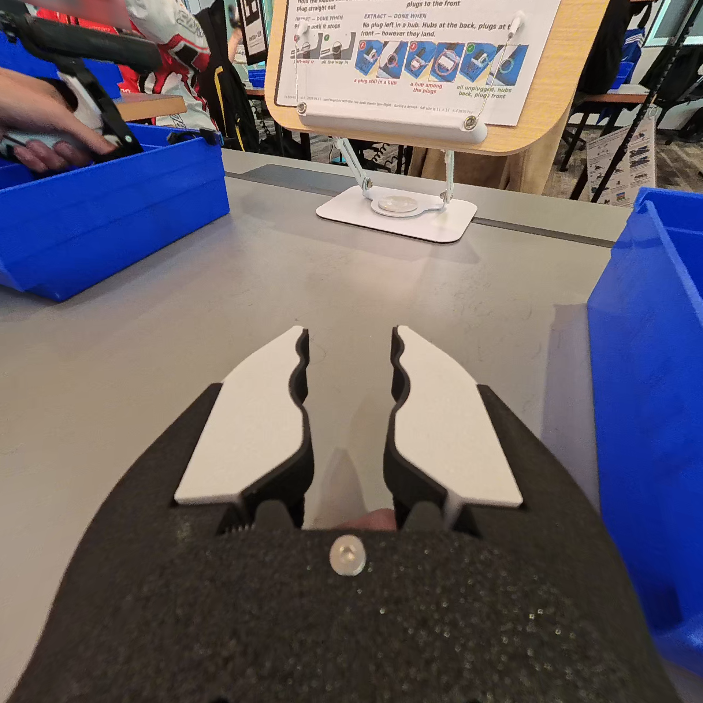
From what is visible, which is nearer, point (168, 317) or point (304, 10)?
point (168, 317)

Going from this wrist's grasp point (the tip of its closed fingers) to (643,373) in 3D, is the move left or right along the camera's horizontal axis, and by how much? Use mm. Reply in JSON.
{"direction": "right", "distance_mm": 155}

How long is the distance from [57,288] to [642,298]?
18.84 inches

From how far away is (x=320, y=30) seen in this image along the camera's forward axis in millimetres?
332

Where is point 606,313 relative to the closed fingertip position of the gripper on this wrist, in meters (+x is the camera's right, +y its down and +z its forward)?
(0.205, -0.021, 0.094)

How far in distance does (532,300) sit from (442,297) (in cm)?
9.1

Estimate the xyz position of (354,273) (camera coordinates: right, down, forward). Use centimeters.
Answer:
(0.3, -9.1, 34.2)

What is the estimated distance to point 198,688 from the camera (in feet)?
0.121

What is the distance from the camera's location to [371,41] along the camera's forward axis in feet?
1.031

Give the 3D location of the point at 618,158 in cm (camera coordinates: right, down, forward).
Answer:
(125.3, -90.6, 138.6)

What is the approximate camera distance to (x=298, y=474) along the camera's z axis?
7.1 centimetres

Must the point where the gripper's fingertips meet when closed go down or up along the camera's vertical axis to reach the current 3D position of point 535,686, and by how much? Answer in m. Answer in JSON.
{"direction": "down", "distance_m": 0.052}

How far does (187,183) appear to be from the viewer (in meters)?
0.380

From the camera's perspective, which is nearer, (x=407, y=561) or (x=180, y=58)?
(x=407, y=561)

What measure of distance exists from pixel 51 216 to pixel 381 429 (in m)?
0.345

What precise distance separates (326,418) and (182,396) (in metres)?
0.109

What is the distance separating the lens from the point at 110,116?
324 millimetres

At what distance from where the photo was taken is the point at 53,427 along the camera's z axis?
20.0 centimetres

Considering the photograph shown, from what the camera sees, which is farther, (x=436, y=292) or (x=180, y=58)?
(x=180, y=58)

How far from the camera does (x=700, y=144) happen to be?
3.943m

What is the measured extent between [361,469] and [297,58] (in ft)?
1.493

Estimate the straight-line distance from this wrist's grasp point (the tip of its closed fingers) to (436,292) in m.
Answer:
0.200

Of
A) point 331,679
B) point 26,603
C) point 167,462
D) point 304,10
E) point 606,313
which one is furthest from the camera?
point 304,10

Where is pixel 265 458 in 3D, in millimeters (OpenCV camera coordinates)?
(-20, 25, 69)

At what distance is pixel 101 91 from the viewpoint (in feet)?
1.037

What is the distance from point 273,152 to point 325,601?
9.969 feet

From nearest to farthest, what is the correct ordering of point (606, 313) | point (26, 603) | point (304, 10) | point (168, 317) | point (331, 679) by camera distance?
point (331, 679), point (26, 603), point (606, 313), point (168, 317), point (304, 10)
